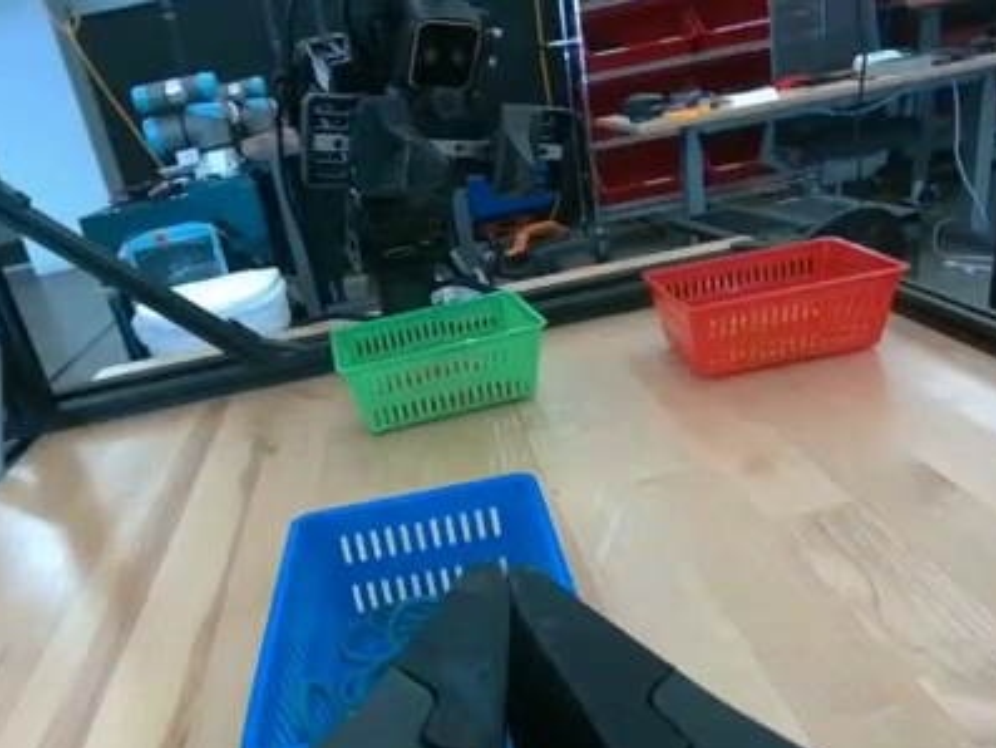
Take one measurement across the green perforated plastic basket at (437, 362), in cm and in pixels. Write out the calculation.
Actual size ≈ 13.5 cm
Opposite edges: (349, 382), (538, 339)
Size in the image = √((538 - 349)² + (382 - 339)²) = 194 px
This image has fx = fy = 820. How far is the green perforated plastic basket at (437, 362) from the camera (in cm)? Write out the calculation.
Depth = focal length × actual size / size in the image = 820 × 13.5 / 194 = 57.1 cm
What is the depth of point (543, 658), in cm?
8.0
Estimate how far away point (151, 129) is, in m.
2.596
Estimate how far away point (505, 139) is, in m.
0.520
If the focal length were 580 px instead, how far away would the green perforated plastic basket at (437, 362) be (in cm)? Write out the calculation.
Depth = focal length × actual size / size in the image = 580 × 13.5 / 194 = 40.4 cm
